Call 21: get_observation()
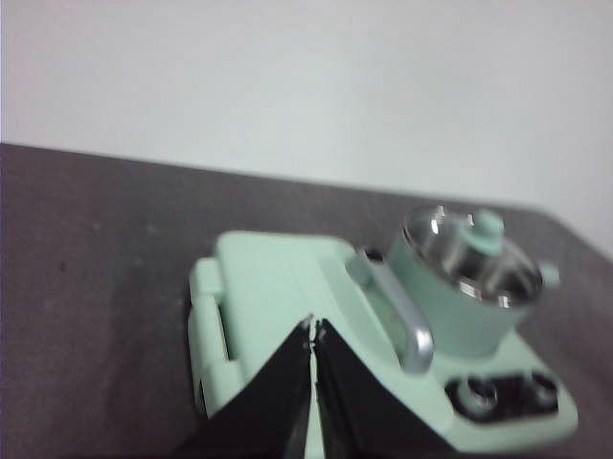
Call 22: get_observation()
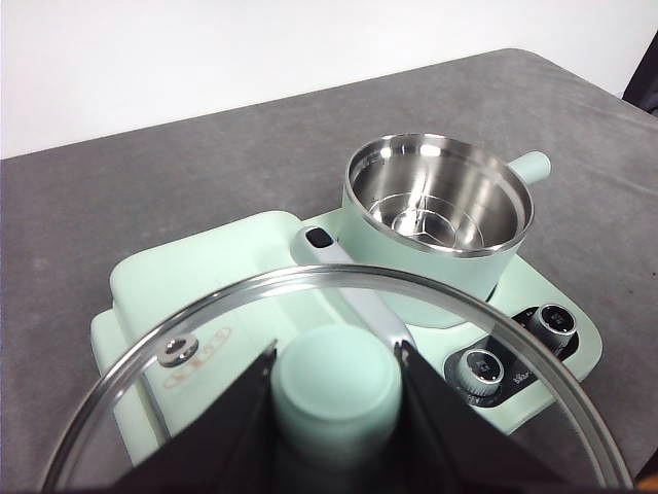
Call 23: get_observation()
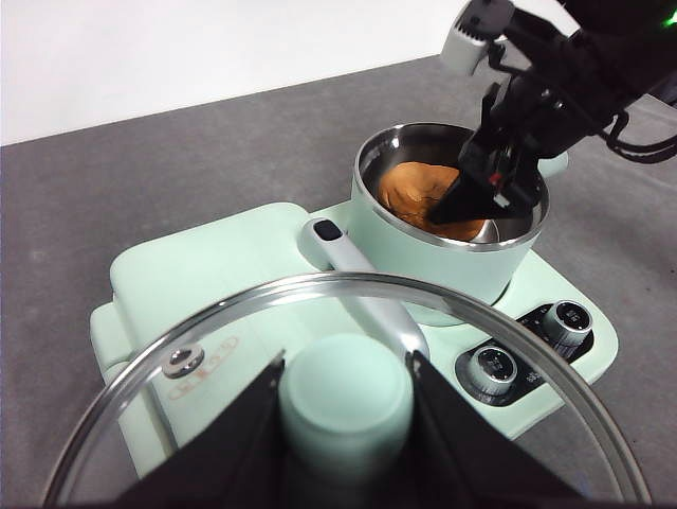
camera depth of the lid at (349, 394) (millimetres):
102
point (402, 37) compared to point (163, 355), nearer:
point (163, 355)
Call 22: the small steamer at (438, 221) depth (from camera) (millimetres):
450
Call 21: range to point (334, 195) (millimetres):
816
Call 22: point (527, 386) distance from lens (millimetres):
359
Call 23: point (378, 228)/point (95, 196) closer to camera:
point (378, 228)
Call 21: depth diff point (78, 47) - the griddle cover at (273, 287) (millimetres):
185
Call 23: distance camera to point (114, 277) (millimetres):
352
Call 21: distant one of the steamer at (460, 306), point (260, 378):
steamer at (460, 306)
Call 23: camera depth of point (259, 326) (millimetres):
332
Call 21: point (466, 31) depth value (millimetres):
772
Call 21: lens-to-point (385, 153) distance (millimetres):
870
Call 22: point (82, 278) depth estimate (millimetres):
460
